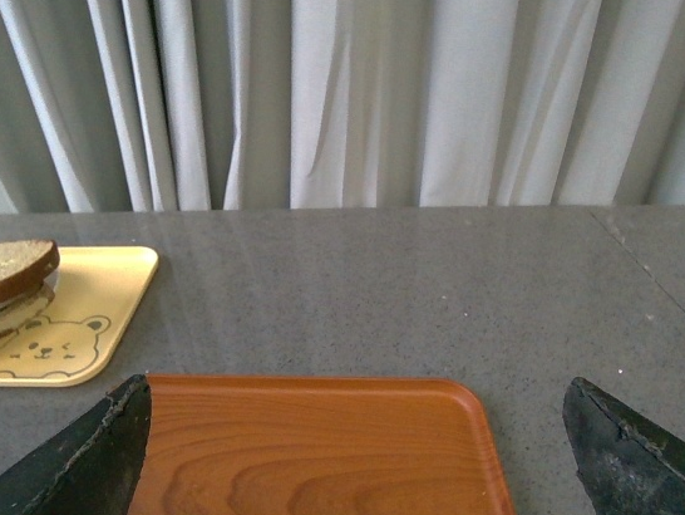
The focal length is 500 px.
in-plane offset from the gripper axis to the wooden tray at (272, 474) (mm; positive means right and down) = -40, +231
fingertips to the wooden tray at (272, 474) along approach axis (mm) = 164
